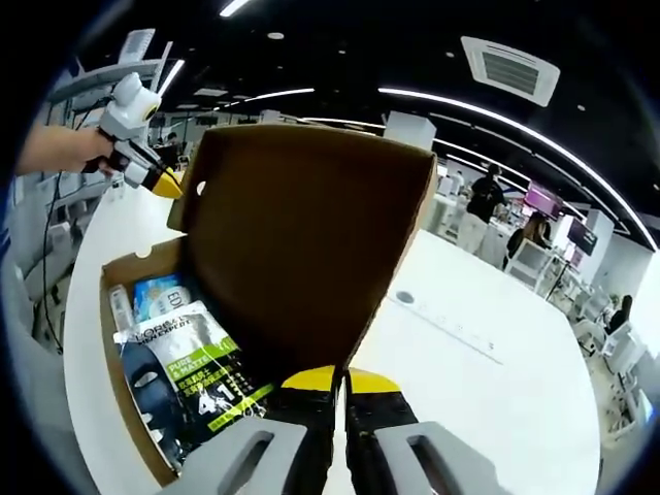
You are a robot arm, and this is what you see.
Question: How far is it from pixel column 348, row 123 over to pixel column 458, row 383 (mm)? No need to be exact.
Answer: My estimate is 6420 mm.

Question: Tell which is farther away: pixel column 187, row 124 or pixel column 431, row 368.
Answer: Looks like pixel column 187, row 124.

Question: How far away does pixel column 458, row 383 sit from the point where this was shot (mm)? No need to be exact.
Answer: It's roughly 256 mm from the lens.

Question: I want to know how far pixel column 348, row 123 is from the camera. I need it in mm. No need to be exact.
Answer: Approximately 5163 mm.

